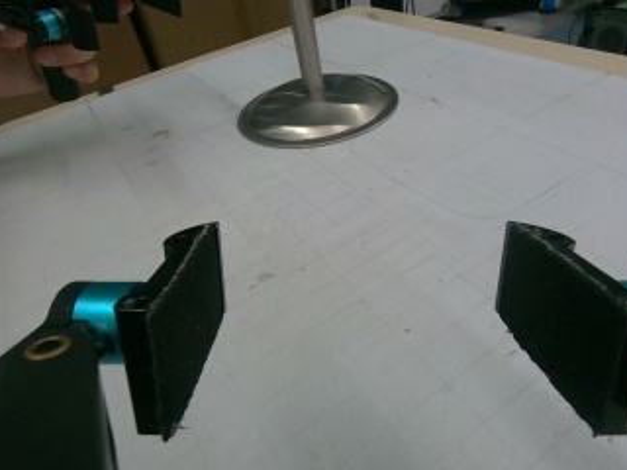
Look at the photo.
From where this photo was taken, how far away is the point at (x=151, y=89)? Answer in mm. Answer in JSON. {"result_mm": 513}
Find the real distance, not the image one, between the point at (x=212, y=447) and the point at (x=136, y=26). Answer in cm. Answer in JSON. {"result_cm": 185.0}
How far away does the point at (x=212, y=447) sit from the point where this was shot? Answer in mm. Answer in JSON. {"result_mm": 168}
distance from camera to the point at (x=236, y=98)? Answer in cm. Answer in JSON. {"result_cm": 44.7}
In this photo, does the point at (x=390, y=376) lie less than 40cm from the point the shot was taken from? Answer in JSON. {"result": true}
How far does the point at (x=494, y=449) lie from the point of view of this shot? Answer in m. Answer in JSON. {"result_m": 0.150}
